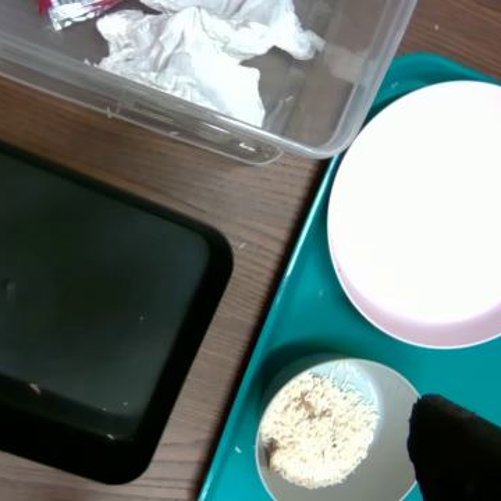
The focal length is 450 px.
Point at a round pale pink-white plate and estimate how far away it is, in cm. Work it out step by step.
Location: (455, 202)
Edges: (455, 82), (455, 347)
Size in the image = 347 - 82 = 265 px
Actual size: about 18.7 cm
Distance from the camera = focal length * actual size / size in the image = 450 * 18.7 / 265 = 31.8 cm
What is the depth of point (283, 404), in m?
0.327
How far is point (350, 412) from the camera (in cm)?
33.5
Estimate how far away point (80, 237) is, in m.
0.315
